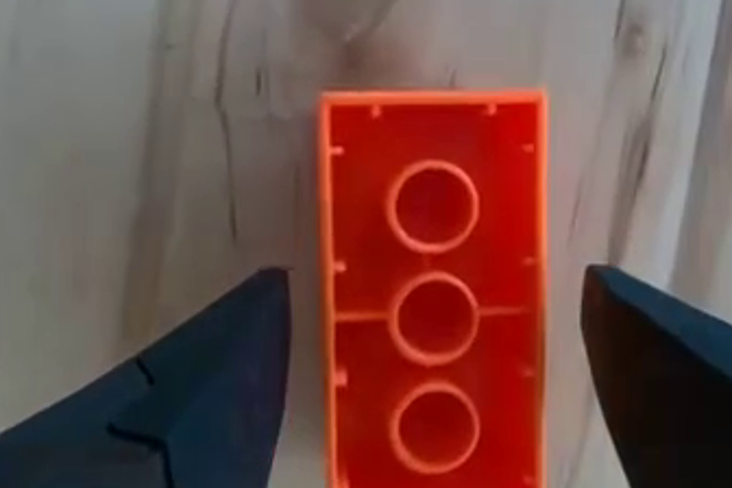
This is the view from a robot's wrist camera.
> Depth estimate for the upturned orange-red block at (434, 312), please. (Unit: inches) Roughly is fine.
Seen from the camera, the upturned orange-red block at (434, 312) lies at a depth of 4 inches.
